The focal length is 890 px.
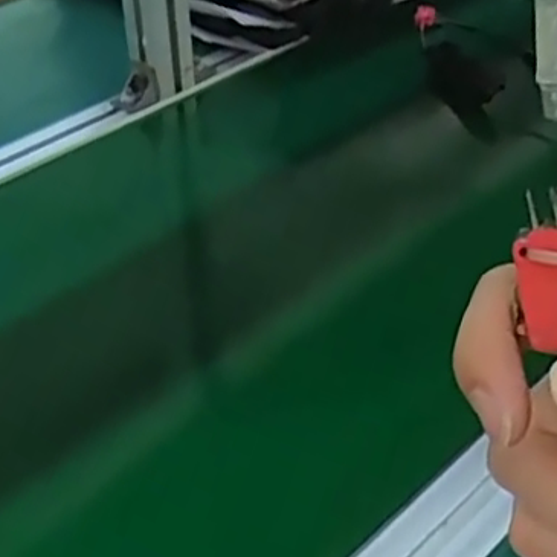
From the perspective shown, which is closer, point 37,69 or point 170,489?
point 170,489

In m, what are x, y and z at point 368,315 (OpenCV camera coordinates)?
(0.090, 0.037, 0.906)

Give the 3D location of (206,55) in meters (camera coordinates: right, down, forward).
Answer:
(-0.066, -0.204, 0.802)

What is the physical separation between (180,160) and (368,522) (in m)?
0.36

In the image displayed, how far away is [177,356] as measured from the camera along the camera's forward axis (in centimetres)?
70.2

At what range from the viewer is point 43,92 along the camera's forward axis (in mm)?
877

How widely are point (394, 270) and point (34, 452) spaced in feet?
1.25

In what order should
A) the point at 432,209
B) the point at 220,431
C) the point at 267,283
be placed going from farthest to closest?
the point at 267,283 → the point at 432,209 → the point at 220,431

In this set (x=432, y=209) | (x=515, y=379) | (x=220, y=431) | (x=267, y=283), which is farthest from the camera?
(x=267, y=283)

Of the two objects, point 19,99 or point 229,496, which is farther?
point 19,99

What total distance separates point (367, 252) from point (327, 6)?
240 mm

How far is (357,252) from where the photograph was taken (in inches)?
35.22

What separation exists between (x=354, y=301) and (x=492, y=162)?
0.21 meters

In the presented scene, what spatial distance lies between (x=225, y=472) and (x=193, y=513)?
0.05m

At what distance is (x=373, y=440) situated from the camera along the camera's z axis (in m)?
0.68

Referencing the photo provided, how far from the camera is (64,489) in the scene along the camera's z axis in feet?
2.38

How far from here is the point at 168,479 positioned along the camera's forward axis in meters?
0.71

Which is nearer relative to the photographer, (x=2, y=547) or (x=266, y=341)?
(x=2, y=547)

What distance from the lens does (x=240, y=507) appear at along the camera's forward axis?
28.13 inches

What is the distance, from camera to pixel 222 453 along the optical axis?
703 millimetres

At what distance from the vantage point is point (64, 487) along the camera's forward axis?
0.73 m

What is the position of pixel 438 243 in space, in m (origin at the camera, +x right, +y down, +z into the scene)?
(0.150, -0.033, 0.844)

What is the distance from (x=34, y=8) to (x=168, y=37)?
0.25 meters
